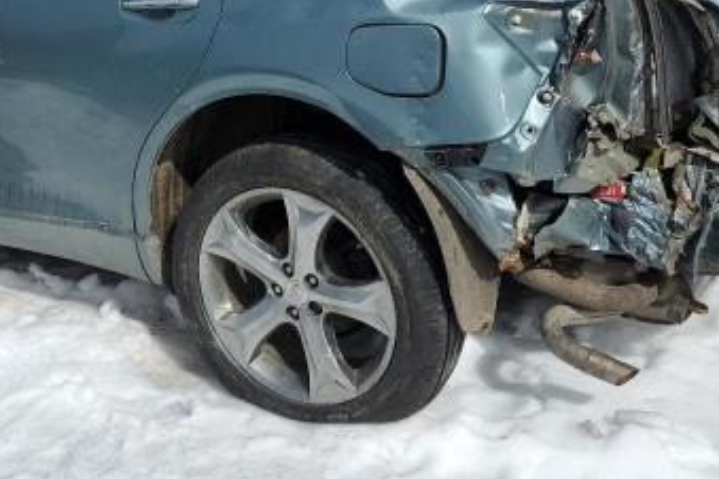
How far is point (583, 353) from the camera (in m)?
2.94
